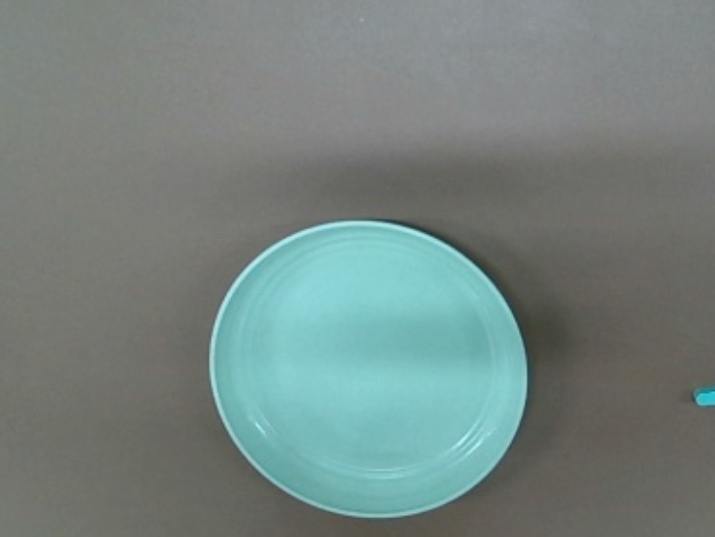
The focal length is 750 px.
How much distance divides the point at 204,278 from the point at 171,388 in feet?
0.274

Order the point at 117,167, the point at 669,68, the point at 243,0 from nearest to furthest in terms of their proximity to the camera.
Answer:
the point at 669,68 → the point at 243,0 → the point at 117,167

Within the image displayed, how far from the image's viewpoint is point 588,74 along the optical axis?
0.426 meters

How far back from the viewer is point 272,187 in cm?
47.4

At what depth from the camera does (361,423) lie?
0.497 metres

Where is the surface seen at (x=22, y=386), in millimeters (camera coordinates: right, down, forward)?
(-230, 82, 539)

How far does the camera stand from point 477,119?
44.3cm

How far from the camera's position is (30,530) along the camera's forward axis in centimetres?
56.9

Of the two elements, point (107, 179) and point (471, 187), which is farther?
point (107, 179)

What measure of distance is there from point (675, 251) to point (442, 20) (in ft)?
0.641

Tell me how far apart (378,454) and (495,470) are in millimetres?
79

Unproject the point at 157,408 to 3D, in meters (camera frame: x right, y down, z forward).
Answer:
(-0.135, 0.096, 0.526)

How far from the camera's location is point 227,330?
18.96 inches

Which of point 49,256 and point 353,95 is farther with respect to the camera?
point 49,256

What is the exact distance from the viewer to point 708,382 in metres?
0.457

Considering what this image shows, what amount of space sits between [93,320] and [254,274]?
127 millimetres

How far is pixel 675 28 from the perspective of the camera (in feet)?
1.351

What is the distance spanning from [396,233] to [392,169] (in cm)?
4.0

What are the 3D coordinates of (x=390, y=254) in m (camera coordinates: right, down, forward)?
(0.021, -0.008, 0.464)

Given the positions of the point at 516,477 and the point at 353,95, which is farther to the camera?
the point at 516,477

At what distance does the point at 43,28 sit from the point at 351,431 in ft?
1.028

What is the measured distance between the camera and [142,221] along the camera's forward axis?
0.494 metres

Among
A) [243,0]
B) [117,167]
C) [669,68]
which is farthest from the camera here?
[117,167]
